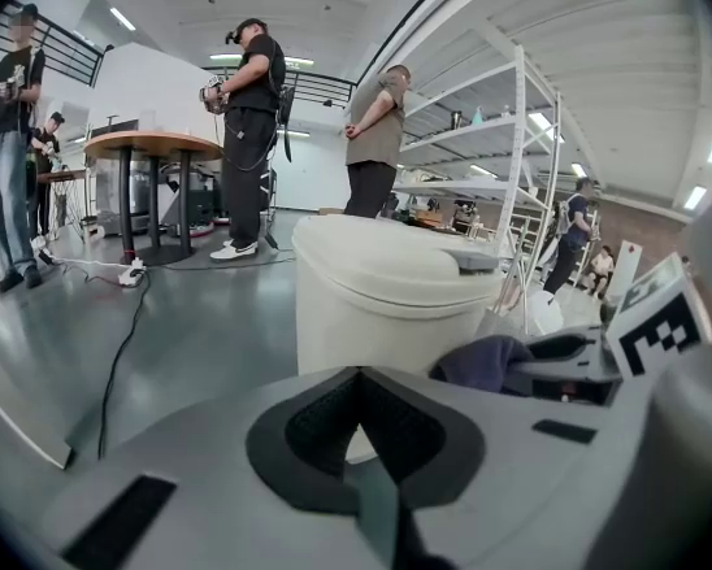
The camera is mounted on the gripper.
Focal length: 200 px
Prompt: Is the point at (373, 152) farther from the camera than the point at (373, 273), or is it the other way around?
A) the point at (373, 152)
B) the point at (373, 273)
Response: A

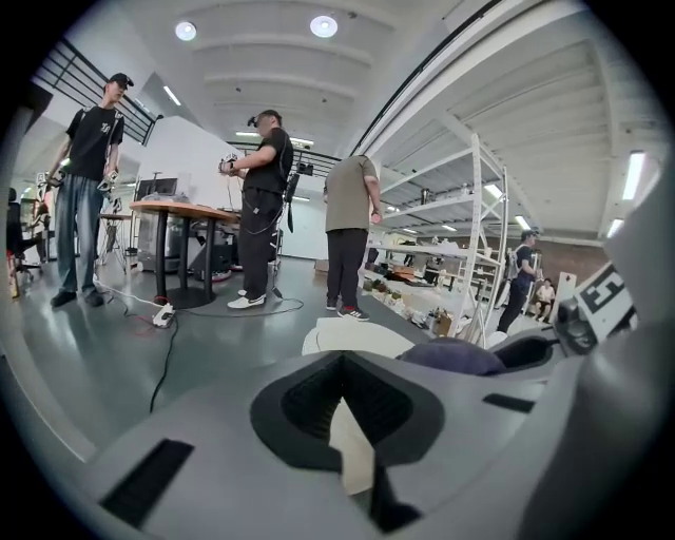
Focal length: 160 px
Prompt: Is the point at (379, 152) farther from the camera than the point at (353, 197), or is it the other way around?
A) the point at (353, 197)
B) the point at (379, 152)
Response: B

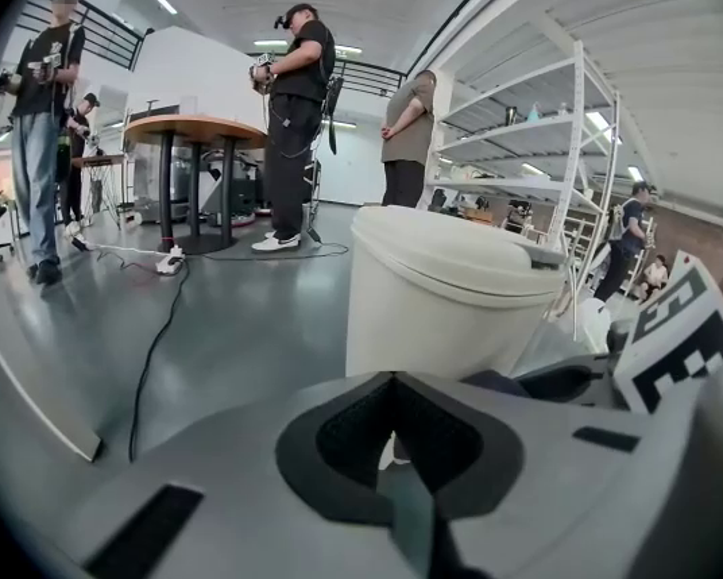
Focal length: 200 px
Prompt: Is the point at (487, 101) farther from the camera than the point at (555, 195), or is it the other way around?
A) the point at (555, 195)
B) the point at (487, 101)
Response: B

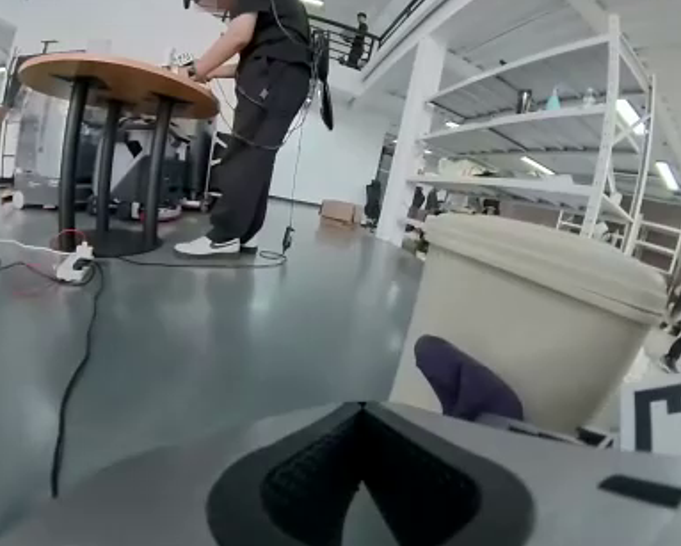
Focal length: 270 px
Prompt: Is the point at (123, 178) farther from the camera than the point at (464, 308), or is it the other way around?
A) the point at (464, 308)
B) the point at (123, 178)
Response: B

